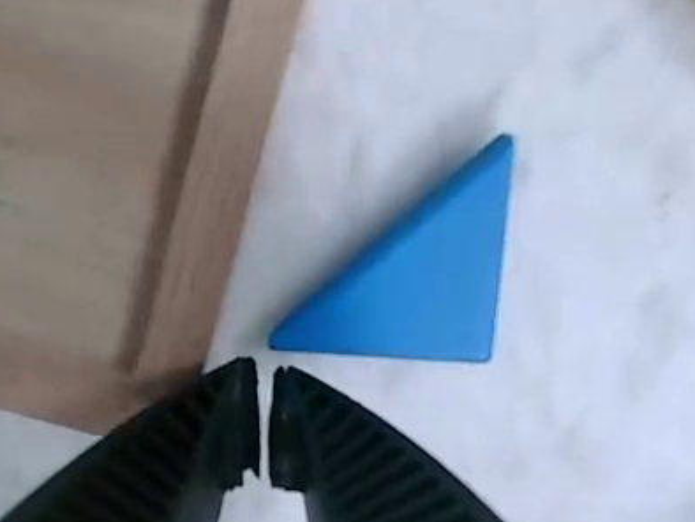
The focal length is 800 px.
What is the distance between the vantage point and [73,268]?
130 mm

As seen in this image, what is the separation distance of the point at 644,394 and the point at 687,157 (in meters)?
0.040

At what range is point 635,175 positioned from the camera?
134mm

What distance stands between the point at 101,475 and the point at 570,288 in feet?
0.266

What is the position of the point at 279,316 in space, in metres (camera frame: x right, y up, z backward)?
(-0.012, -0.010, -0.136)

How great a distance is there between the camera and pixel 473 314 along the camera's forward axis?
0.129 metres

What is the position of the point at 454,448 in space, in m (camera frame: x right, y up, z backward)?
(0.018, -0.033, -0.143)

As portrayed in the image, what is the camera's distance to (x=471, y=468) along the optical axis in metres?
0.144

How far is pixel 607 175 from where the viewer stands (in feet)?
0.440

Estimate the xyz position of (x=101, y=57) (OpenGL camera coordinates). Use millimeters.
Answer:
(-39, 33, -124)

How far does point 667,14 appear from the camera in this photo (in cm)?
13.0

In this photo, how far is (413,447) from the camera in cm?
10.7

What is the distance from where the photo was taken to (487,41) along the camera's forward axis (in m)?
0.130

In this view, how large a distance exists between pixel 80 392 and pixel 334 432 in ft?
0.158

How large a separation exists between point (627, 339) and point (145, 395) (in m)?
0.081

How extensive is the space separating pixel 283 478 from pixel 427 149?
0.057 m

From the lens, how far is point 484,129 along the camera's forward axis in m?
0.132

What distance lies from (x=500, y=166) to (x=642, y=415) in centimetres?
5.2
